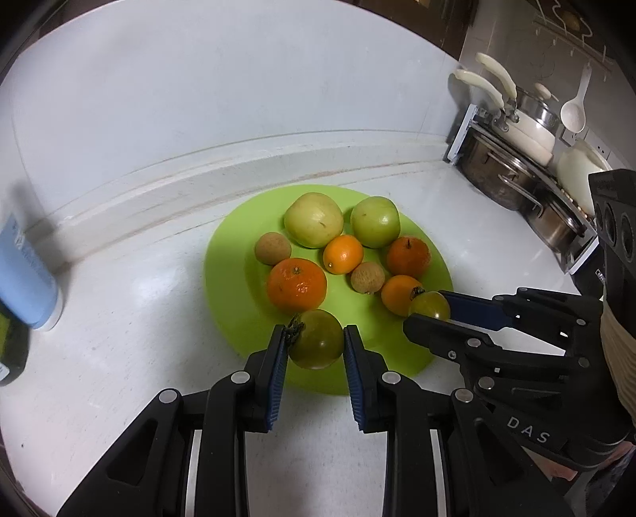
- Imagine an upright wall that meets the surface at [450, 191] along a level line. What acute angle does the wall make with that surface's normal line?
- 0 deg
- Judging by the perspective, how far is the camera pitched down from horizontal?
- 48 deg
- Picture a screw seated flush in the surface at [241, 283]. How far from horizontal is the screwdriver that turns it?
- 74 deg
